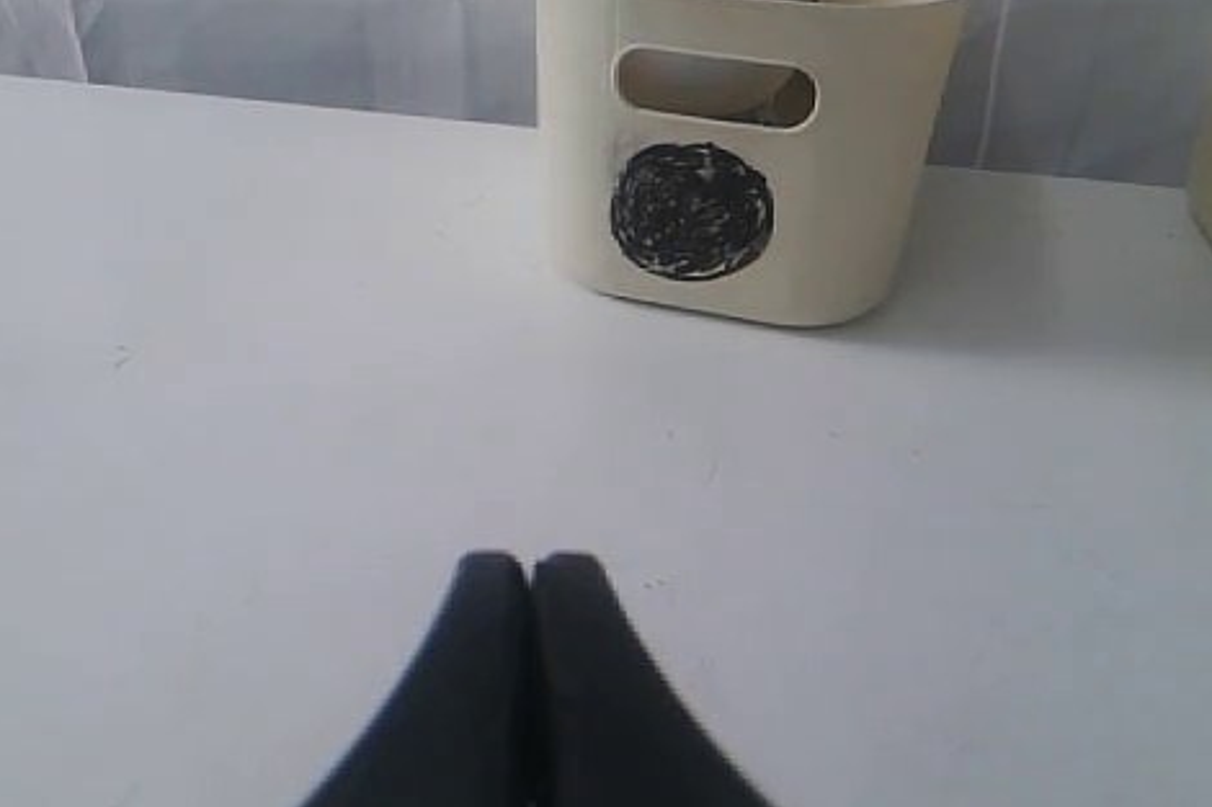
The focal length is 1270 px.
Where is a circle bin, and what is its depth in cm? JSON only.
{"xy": [697, 202], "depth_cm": 57.3}
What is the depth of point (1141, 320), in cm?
61.1
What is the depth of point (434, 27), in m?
0.861
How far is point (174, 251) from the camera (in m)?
0.650
